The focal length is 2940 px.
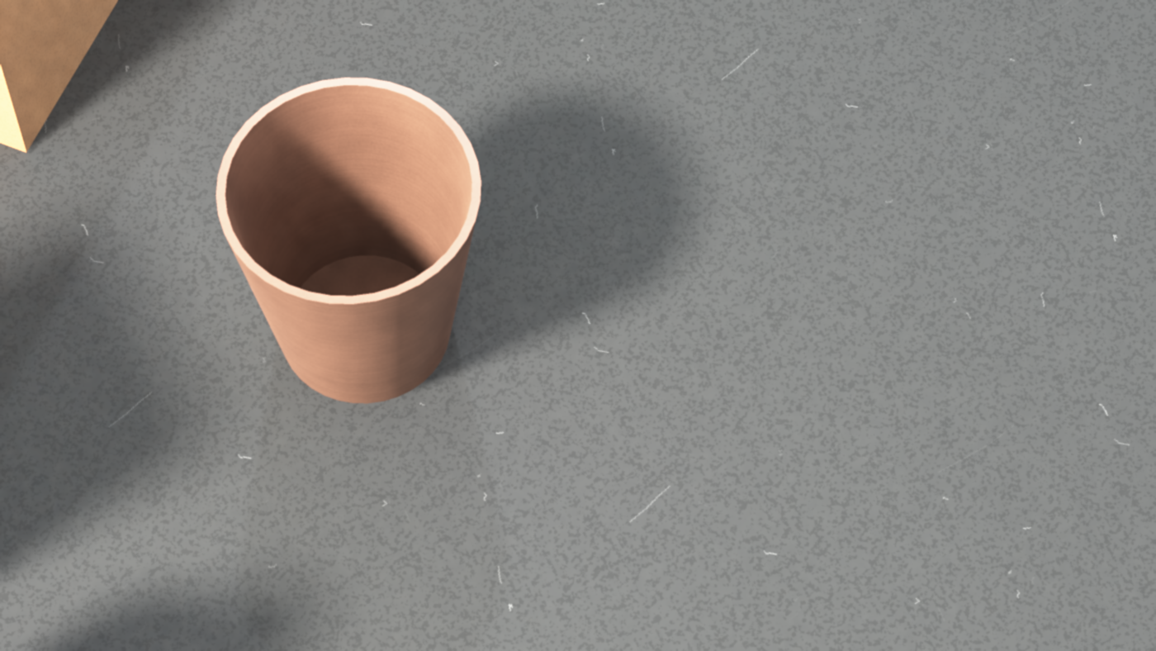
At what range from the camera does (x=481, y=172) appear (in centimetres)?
111.6

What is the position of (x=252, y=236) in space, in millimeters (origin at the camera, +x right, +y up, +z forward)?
(-114, 31, 1031)

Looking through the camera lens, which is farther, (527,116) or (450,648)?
(527,116)

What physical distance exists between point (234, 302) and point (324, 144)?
0.082 meters

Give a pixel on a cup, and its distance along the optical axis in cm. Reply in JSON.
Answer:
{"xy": [353, 230], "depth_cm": 108.1}

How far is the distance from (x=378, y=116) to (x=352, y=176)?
0.116ft

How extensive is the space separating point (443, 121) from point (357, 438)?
0.414 feet

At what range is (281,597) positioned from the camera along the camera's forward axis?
3.384 ft

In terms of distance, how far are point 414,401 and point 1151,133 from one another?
0.302 meters

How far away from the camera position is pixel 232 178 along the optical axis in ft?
3.296

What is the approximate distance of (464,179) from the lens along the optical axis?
1.012 m

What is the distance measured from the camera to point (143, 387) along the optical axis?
1071 millimetres

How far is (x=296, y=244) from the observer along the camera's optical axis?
3.510 feet

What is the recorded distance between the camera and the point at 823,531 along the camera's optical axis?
1045mm

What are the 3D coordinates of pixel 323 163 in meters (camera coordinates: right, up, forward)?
(-0.091, 0.058, 1.047)

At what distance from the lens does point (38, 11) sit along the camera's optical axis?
1.082 meters

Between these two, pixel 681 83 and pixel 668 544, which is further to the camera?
pixel 681 83
